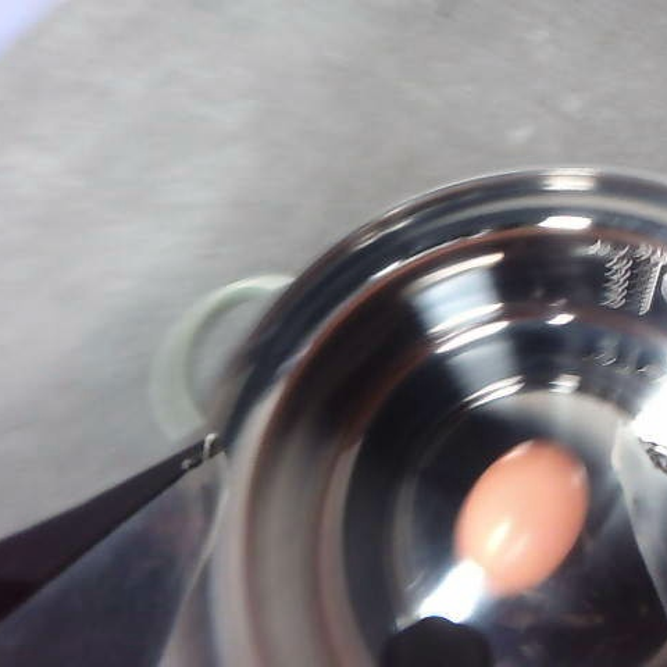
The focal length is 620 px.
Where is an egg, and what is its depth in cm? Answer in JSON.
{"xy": [523, 512], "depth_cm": 23.1}
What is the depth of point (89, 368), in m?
0.404
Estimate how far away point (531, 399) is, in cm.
30.1
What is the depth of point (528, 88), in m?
0.426
